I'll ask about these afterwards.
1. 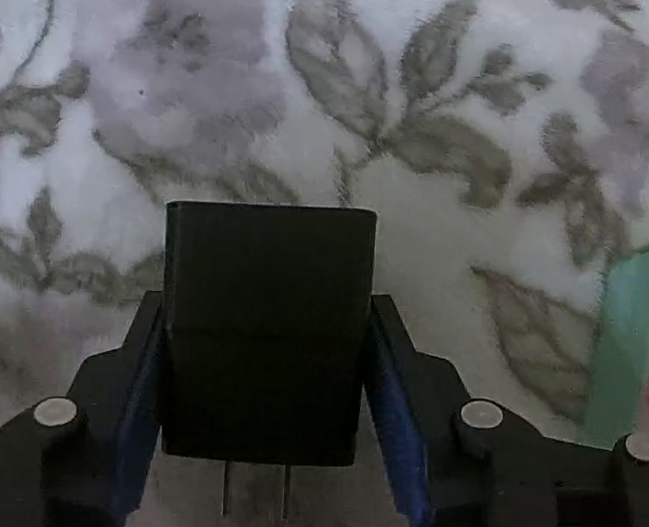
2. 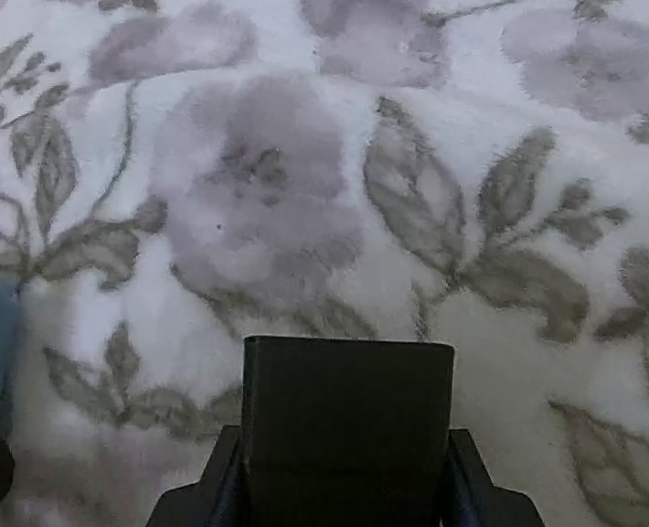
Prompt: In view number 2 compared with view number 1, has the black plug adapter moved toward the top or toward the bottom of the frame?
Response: Toward the bottom.

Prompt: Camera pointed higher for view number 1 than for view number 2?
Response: No.

